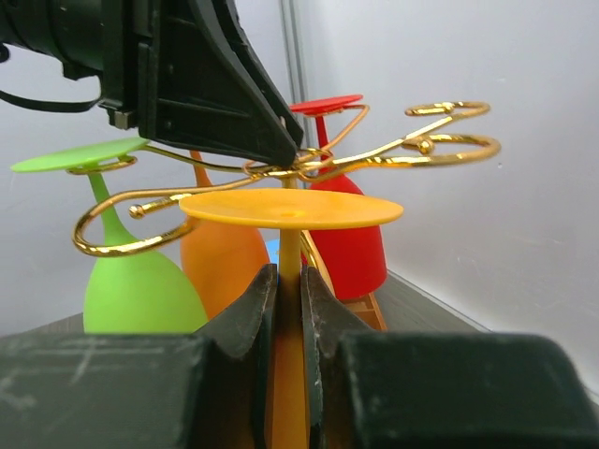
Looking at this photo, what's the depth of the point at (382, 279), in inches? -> 13.6 inches
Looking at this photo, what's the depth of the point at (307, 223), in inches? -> 4.2 inches
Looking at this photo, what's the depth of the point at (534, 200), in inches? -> 16.6 inches
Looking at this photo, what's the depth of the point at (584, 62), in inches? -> 13.5 inches
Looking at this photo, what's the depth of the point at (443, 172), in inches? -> 21.1 inches
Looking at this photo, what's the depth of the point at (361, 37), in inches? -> 24.0 inches
